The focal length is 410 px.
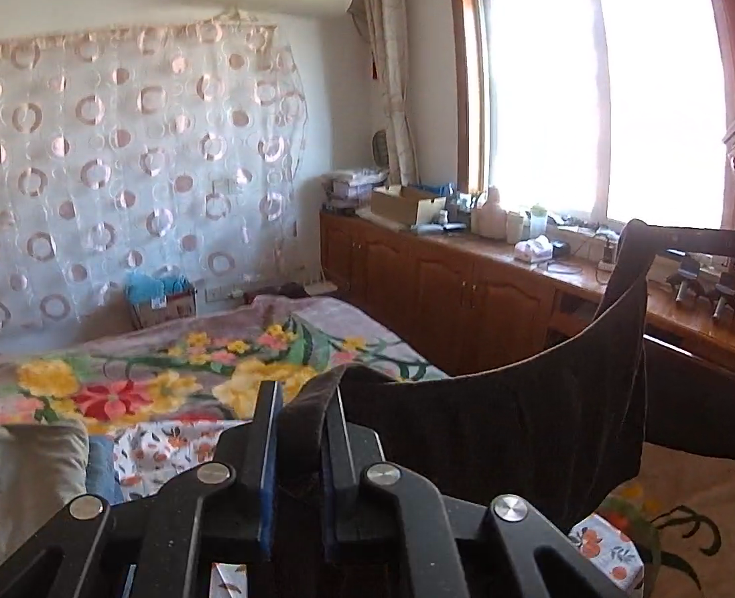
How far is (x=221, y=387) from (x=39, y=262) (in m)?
1.271

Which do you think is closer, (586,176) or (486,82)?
(586,176)

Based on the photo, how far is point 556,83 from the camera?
165.2 centimetres

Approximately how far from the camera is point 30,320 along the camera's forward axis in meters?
1.524

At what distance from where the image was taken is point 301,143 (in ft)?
7.259

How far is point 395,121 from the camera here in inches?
86.06

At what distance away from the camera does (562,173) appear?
1781 mm

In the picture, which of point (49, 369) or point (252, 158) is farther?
point (252, 158)

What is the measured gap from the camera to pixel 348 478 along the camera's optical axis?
78mm

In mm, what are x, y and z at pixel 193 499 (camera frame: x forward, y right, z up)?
(65, -30, -37)

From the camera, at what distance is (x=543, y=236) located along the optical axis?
177.2 cm

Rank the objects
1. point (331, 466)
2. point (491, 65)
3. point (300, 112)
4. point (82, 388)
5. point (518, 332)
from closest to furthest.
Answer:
point (331, 466) → point (82, 388) → point (518, 332) → point (491, 65) → point (300, 112)

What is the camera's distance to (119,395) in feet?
3.249

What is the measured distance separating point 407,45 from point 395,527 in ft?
8.264

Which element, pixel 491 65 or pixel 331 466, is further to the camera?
pixel 491 65

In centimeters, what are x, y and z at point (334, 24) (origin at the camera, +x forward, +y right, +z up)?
(212.0, -13.5, 166.6)

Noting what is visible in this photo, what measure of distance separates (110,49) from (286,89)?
987 mm

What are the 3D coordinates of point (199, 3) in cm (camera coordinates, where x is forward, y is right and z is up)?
(161.0, -79.5, 154.5)

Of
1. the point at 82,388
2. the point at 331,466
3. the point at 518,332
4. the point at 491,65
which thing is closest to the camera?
the point at 331,466

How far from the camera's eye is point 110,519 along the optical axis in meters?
0.057

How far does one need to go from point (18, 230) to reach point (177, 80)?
107.1 centimetres

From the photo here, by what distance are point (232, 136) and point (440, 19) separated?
133.1cm

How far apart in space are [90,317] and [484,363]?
1896 mm
